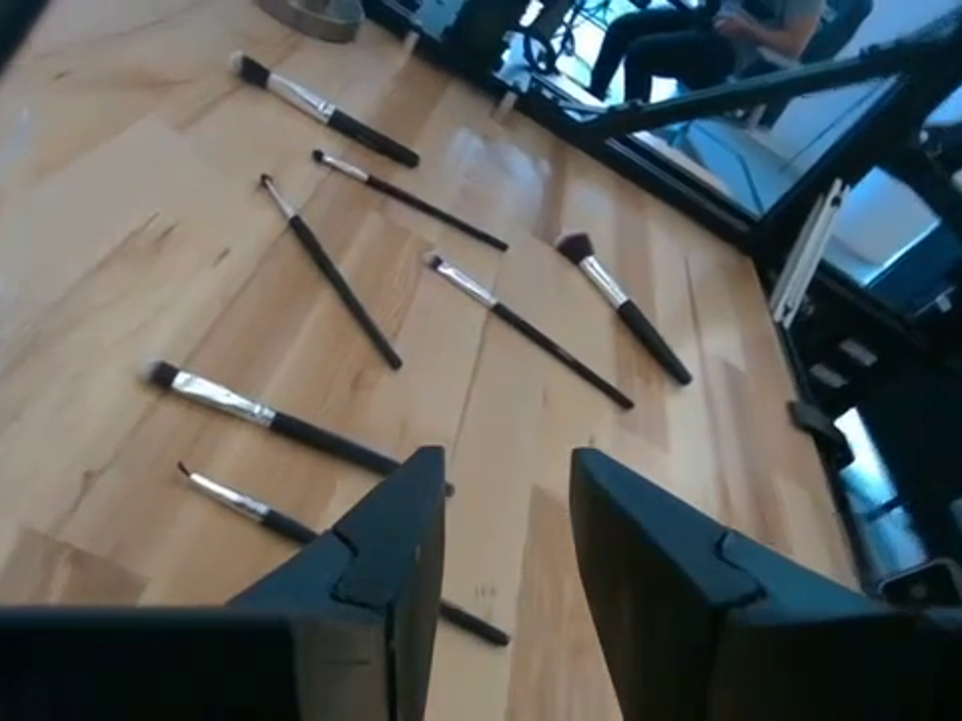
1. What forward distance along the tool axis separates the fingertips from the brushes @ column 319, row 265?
0.252 meters
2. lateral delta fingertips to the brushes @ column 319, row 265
left: 0.083 meters
